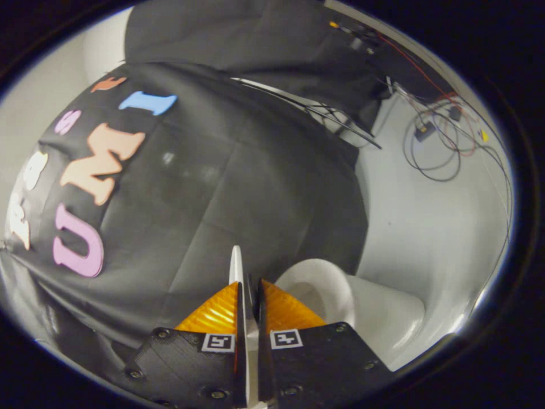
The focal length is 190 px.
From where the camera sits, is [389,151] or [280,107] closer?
[389,151]

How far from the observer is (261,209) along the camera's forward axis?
65.6 centimetres

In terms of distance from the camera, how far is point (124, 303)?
453mm

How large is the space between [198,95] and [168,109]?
16.6 cm

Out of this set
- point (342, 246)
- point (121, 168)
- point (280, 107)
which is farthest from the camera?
point (280, 107)

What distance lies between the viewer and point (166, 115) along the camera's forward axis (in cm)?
62.9

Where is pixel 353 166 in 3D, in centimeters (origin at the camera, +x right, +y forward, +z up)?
(48.9, 101.4, 26.1)

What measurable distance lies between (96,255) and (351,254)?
1.07 metres

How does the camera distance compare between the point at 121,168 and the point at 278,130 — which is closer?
the point at 121,168

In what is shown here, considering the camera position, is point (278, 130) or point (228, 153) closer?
point (228, 153)

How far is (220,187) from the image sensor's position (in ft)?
2.07

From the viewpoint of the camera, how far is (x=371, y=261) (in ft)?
2.29

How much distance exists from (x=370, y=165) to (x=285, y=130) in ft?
1.70

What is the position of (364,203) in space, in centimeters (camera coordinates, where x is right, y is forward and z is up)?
(48.3, 89.5, 1.3)

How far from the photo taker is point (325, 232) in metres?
0.72

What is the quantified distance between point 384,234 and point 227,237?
646mm

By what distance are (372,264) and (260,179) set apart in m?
0.62

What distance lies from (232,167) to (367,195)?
69.2 centimetres

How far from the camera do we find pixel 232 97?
0.75 m

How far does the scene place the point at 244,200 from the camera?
0.65 metres

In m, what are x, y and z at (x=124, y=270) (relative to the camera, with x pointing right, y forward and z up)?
(-0.542, 0.484, -0.282)

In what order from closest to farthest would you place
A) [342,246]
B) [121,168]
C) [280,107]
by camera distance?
[121,168]
[342,246]
[280,107]

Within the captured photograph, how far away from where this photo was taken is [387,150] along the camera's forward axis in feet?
2.57
